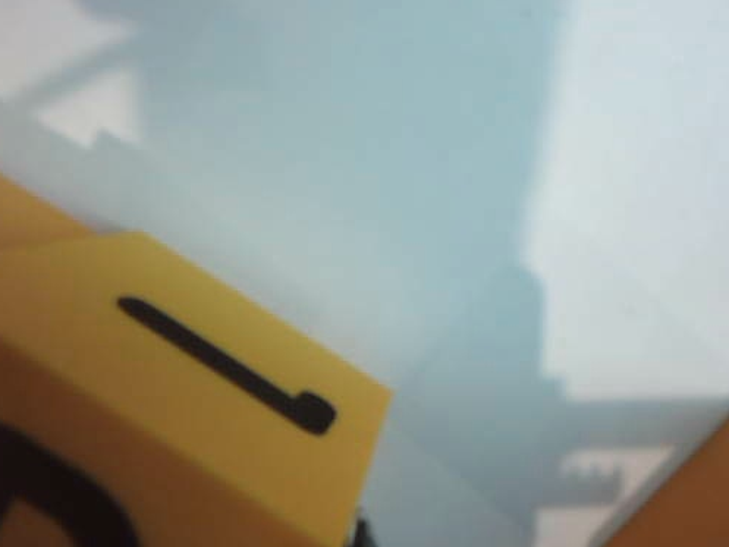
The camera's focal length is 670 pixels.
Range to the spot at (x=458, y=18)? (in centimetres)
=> 11 centimetres
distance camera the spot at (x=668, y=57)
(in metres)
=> 0.11 metres
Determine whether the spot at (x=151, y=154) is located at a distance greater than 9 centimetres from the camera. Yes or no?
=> yes
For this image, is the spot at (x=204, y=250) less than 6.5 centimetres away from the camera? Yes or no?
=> no
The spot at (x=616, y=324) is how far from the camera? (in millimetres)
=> 126 millimetres
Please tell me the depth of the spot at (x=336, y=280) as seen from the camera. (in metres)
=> 0.13 metres
